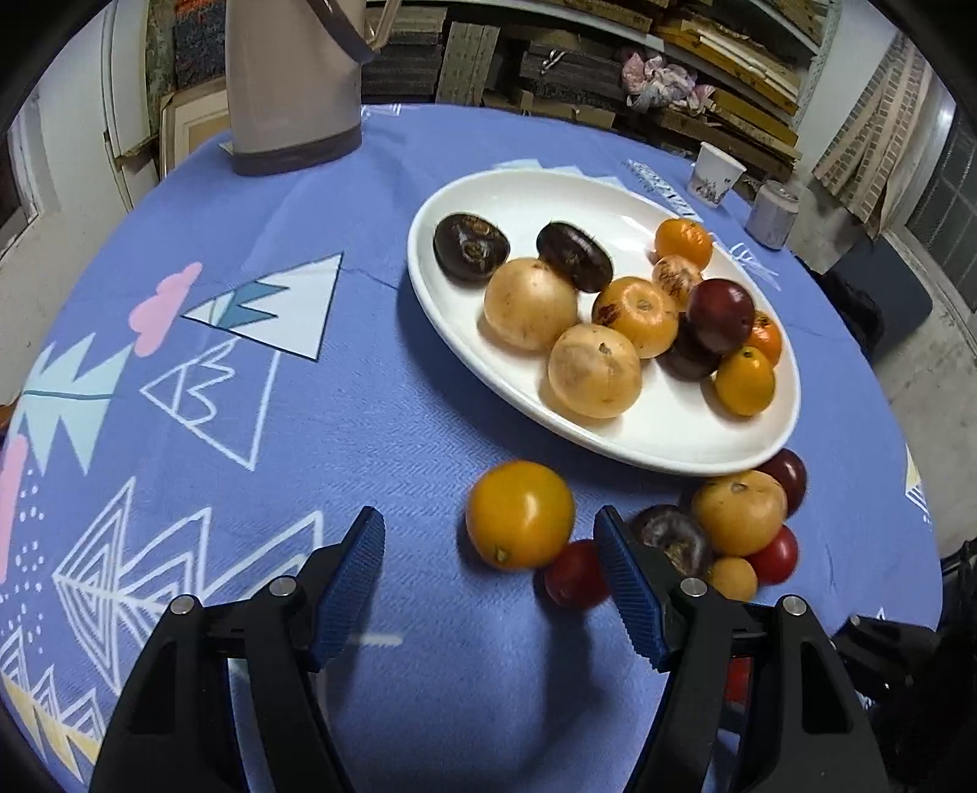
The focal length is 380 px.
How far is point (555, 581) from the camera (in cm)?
12.0
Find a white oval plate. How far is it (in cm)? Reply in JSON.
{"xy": [671, 430], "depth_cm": 17.4}
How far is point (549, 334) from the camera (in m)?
0.16
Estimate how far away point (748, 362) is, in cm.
16.3
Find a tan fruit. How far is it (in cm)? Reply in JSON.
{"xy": [738, 513], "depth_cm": 12.6}
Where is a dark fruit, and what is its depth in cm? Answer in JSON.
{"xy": [669, 540], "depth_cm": 12.8}
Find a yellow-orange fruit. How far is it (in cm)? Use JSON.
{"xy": [519, 516], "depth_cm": 11.5}
